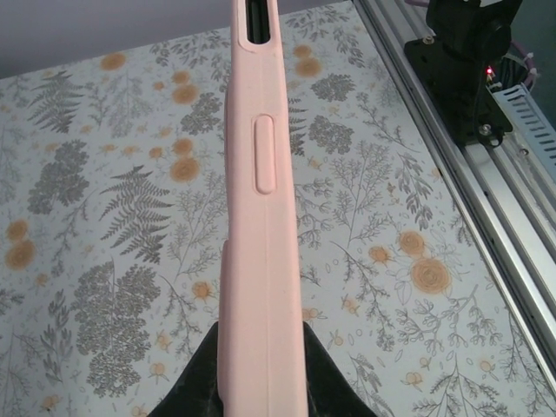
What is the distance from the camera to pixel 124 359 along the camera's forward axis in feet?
1.283

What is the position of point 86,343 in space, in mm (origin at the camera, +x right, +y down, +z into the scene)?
(-213, 150, 402)

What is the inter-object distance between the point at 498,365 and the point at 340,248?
0.607 feet

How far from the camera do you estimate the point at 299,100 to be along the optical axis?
0.555m

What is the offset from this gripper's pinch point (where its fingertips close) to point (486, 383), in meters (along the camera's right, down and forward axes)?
(0.197, 0.128, 0.264)

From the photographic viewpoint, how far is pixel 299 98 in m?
0.556

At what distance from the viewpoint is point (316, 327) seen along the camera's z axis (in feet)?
1.295

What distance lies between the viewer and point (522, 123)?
19.56 inches

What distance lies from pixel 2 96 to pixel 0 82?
42mm

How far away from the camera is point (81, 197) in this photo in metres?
0.500

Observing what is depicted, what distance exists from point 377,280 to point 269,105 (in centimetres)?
36.8

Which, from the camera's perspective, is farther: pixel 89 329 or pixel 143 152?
pixel 143 152

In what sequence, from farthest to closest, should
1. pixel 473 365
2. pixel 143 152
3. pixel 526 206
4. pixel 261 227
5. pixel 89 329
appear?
pixel 143 152, pixel 526 206, pixel 89 329, pixel 473 365, pixel 261 227

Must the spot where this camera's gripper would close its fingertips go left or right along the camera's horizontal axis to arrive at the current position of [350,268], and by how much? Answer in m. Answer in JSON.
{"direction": "right", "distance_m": 0.084}

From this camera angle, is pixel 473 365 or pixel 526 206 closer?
pixel 473 365

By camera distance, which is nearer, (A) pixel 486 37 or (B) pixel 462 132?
(A) pixel 486 37

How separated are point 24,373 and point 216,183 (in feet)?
1.006

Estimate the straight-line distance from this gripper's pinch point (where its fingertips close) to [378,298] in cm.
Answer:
33.4

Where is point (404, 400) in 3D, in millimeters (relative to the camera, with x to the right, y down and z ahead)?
(117, 179, 356)

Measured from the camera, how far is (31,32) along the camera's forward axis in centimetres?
64.3

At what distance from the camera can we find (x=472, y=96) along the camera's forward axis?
0.492 m

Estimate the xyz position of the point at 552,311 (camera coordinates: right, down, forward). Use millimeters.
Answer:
(272, 102, 389)

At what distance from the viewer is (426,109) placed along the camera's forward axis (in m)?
0.524

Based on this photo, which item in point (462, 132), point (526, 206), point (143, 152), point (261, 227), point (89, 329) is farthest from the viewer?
point (143, 152)

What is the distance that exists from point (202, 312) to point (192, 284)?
3.6cm

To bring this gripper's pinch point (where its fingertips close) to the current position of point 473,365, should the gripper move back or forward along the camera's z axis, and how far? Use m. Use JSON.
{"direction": "forward", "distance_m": 0.272}

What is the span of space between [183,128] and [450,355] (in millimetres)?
438
